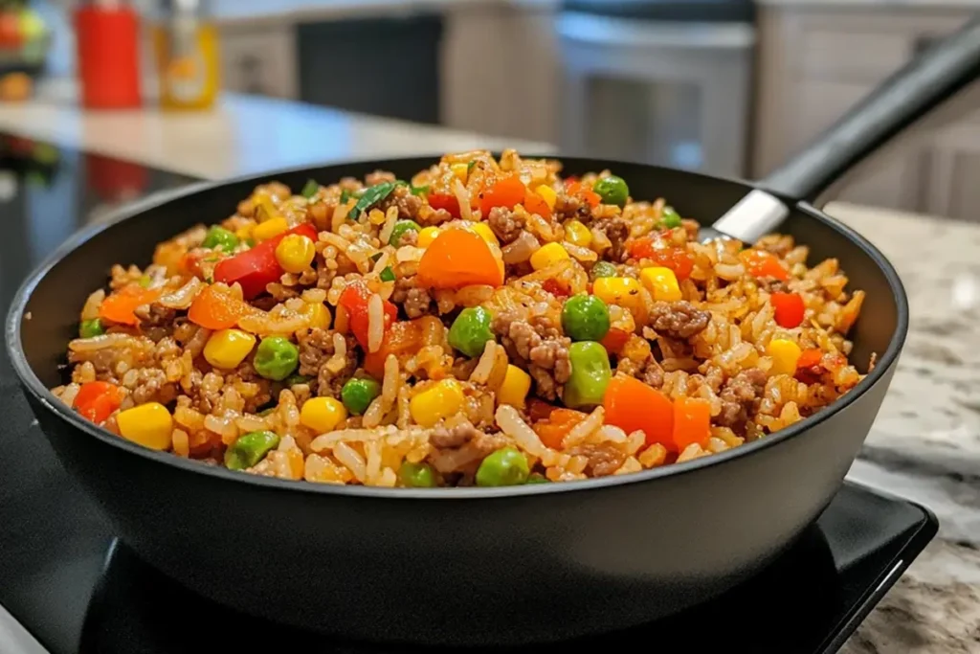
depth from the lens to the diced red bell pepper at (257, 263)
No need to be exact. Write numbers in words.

forty-four centimetres

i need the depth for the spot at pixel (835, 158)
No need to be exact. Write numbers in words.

fifty centimetres

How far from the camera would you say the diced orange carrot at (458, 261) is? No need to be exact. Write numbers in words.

forty-one centimetres

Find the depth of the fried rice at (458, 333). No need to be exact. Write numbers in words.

forty centimetres

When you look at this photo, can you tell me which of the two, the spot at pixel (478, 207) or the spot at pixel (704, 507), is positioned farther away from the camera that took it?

the spot at pixel (478, 207)

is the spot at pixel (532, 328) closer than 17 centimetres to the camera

nope

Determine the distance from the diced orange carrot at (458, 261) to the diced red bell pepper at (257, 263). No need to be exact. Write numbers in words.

six centimetres

